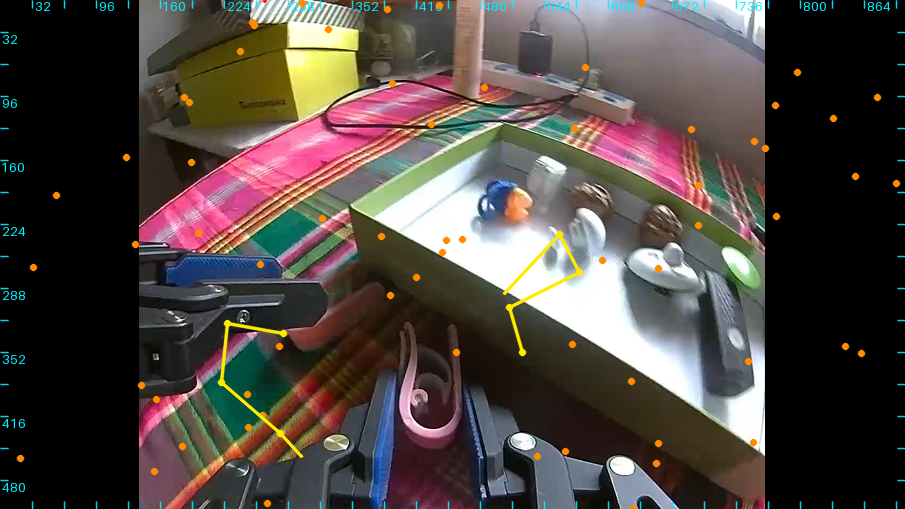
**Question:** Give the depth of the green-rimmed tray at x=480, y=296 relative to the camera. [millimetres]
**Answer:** 121 mm

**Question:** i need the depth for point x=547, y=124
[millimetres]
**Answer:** 329 mm

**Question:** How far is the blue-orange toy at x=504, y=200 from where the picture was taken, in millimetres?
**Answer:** 190 mm

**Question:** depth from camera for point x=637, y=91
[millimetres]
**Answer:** 448 mm

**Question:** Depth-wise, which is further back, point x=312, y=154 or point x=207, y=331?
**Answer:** point x=312, y=154

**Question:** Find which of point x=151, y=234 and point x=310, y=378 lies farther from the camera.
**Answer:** point x=151, y=234

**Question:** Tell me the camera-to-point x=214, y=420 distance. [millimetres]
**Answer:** 102 mm

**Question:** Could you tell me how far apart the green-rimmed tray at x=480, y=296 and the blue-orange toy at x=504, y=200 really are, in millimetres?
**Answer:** 87 mm

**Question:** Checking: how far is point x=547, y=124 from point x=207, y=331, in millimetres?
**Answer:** 350 mm

